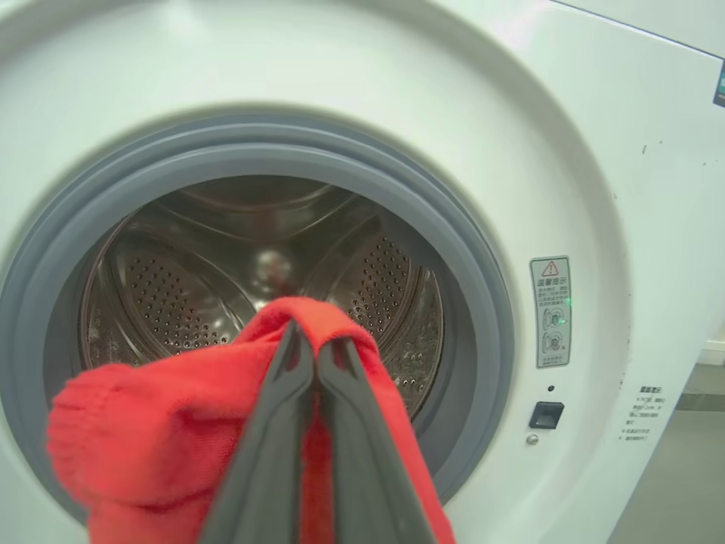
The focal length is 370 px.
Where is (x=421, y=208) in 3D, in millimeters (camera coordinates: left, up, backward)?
(-31, 34, -205)

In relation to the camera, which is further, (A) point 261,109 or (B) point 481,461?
(B) point 481,461

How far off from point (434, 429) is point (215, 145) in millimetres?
258

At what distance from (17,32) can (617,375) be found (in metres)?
0.384

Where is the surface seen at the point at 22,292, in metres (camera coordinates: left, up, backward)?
(0.176, -0.011, -0.166)

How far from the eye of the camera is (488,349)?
0.252m

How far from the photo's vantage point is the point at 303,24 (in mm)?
161

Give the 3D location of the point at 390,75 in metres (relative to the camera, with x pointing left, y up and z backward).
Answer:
(-0.014, 0.095, -0.179)

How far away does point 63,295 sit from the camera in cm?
17.9

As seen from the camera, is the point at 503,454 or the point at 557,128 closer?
the point at 557,128

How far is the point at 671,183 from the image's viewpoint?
225 millimetres

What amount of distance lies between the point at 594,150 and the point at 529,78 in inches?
2.09

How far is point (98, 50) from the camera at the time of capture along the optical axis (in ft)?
0.469

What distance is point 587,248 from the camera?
0.240m

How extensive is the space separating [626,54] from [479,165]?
89 mm

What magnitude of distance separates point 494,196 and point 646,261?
10.4cm

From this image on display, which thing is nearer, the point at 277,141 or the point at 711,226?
the point at 277,141

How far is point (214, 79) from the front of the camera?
0.160 meters

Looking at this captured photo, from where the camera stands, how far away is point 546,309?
0.253 m

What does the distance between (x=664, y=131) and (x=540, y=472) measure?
24.8 centimetres

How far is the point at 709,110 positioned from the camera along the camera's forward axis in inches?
8.53
